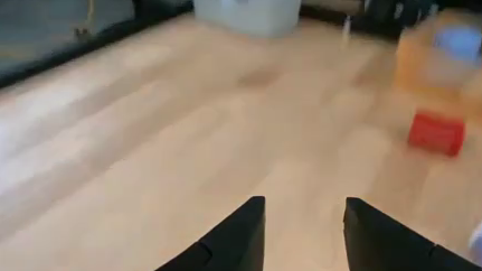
### What is the distance between the camera and the red block? Round it.
Around 39 centimetres.

### Let's figure out how wide the red block is. Round it.
5 centimetres

